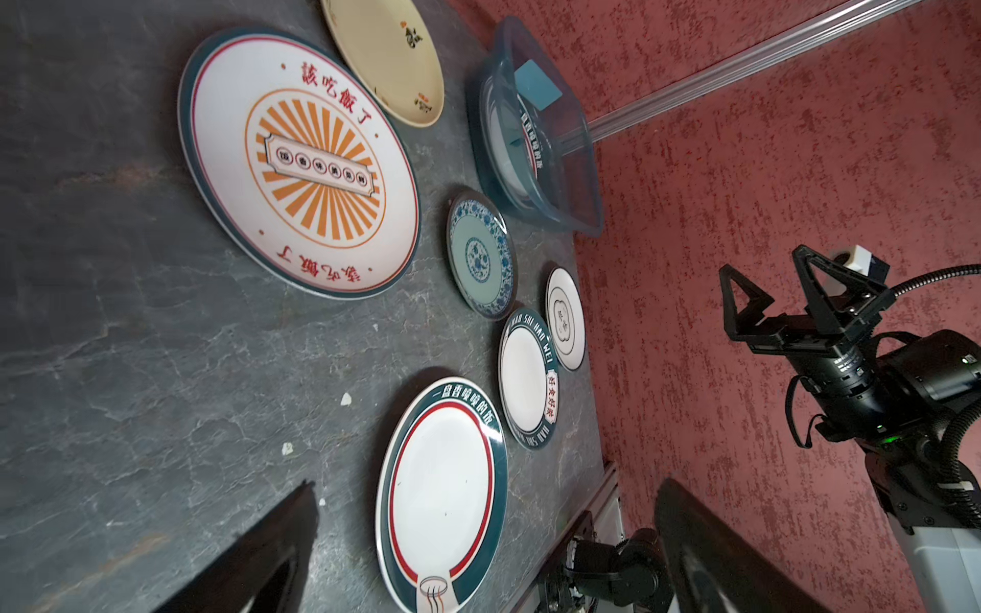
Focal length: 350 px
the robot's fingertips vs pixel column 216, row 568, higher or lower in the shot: Higher.
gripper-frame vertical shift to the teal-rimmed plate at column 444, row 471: 193 mm down.
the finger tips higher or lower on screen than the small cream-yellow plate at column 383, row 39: Lower.
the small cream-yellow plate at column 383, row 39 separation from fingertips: 410 mm.
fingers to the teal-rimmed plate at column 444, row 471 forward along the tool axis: 167 mm.
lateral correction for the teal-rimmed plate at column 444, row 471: Left.
